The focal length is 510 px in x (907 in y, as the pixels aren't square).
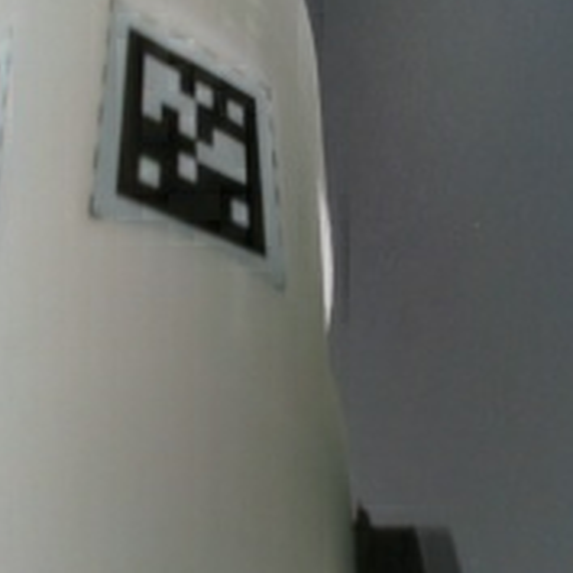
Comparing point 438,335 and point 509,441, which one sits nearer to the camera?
point 438,335

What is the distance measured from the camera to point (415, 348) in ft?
0.585

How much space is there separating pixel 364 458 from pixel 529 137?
8.4 centimetres

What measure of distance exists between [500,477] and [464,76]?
100mm

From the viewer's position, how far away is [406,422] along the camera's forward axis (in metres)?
0.187

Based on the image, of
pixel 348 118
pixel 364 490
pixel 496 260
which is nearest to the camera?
pixel 348 118

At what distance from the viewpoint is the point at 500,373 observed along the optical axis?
18.8cm

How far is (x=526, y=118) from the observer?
6.28 inches

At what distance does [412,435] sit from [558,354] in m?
0.058

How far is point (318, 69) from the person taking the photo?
0.145 metres

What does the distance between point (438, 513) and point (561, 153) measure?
0.090m

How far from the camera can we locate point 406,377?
0.181m

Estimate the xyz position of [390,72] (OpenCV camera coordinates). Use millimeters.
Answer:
(30, -35, 148)

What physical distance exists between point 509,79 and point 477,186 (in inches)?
0.81

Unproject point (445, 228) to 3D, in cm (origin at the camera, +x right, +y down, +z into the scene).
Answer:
(5.2, -1.1, 16.6)

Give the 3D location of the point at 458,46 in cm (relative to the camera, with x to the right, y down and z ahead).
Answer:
(5.0, -4.0, 14.9)

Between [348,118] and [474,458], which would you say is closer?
[348,118]

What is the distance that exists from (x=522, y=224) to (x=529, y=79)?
0.029m

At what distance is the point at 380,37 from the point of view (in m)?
0.145

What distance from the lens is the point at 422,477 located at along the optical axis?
0.644 feet

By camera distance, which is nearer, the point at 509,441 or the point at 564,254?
the point at 564,254

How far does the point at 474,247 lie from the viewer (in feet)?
0.558

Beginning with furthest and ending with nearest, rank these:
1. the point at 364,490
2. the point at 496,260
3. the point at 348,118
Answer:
the point at 364,490, the point at 496,260, the point at 348,118
